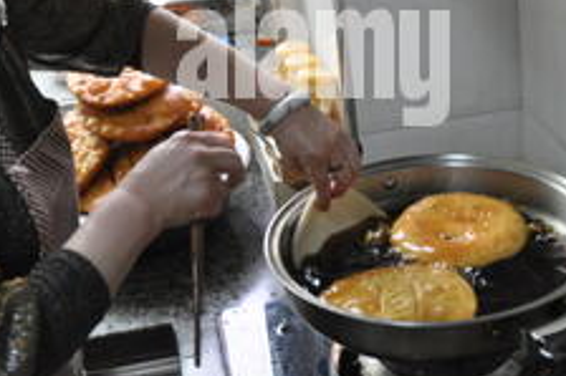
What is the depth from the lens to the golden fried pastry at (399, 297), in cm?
94.8
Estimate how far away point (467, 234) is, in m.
1.046
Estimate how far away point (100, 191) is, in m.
1.375
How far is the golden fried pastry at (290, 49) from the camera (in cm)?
160.1
